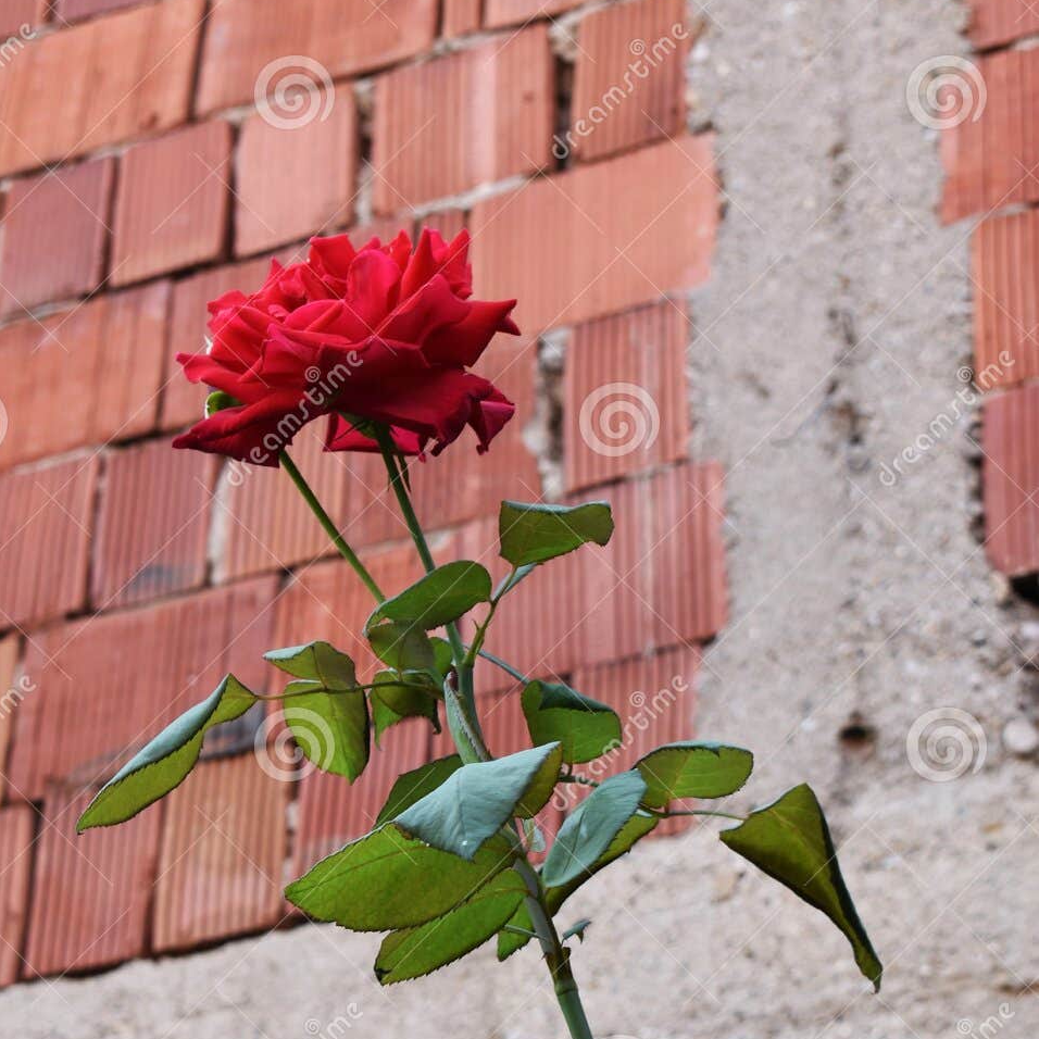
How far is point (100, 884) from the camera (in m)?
2.137
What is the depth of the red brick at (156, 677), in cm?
224.2
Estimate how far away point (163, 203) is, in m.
2.490
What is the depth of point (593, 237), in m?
2.230
